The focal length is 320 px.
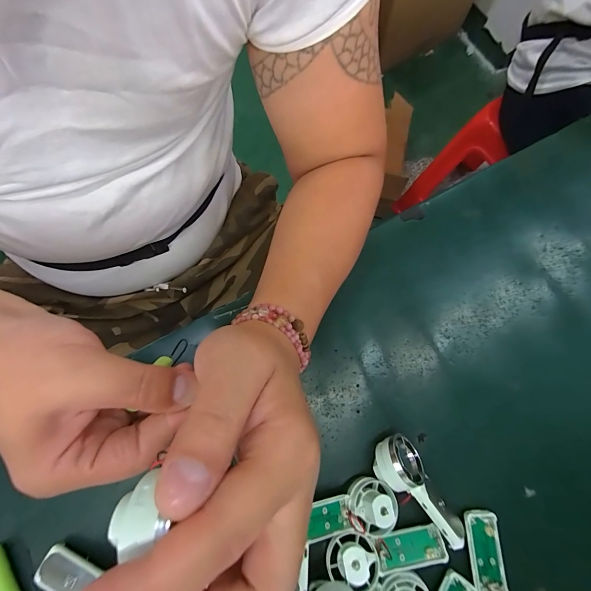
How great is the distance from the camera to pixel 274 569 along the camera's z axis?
12.2 cm

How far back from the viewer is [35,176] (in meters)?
0.231

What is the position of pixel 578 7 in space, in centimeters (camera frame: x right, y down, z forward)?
(44.9, -45.6, 50.3)

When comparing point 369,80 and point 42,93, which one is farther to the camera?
point 369,80

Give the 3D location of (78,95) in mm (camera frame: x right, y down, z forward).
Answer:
(-137, -127, 201)

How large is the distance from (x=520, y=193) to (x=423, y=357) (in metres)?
0.229

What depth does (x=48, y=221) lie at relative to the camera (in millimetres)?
274

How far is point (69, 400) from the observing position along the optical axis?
0.149m

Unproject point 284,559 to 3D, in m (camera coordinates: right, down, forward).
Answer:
(-0.004, 0.104, 0.125)

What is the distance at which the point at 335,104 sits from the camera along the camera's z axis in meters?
0.246

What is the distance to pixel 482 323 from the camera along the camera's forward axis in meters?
0.319

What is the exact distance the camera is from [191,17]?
0.178 metres

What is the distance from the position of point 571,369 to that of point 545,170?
229 millimetres

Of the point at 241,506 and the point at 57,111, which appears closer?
the point at 241,506

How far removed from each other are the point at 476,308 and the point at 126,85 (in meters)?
0.348

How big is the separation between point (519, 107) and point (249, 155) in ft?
1.941

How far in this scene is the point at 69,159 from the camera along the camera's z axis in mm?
232

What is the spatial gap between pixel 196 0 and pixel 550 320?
390 millimetres

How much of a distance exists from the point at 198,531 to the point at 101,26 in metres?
0.244

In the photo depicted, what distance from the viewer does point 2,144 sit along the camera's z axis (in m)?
0.206

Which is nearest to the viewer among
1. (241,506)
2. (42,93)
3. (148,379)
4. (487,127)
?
(241,506)

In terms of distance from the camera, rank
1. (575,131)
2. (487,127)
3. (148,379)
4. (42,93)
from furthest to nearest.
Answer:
(487,127) > (575,131) > (42,93) > (148,379)
